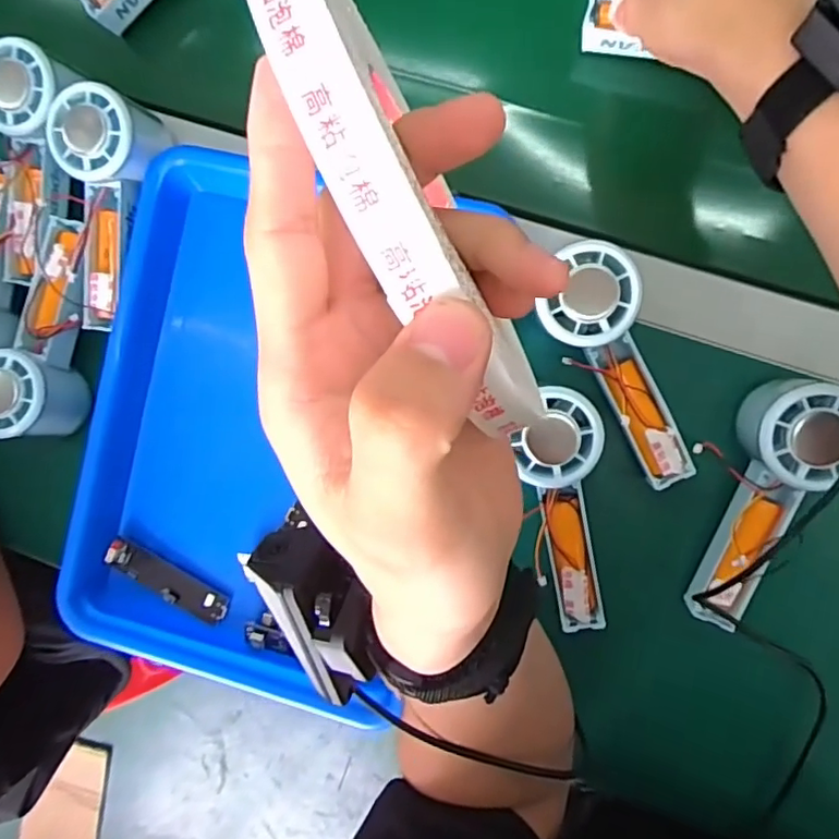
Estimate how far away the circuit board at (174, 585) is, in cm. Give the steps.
Edge pixels: (107, 547), (226, 615)
Real size ≈ 9.4 cm
Size in the image = sqrt((226 - 107)^2 + (615 - 547)^2) = 137 px
Focal length ≈ 630 px
Distance from the camera = focal length * real size / size in the image = 630 * 9.4 / 137 = 43.2 cm
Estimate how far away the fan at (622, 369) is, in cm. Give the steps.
Edge pixels: (563, 247), (680, 481)
Real size ≈ 15.3 cm
Size in the image = sqrt((680 - 563)^2 + (481 - 247)^2) = 262 px
Distance from the camera = focal length * real size / size in the image = 630 * 15.3 / 262 = 36.8 cm
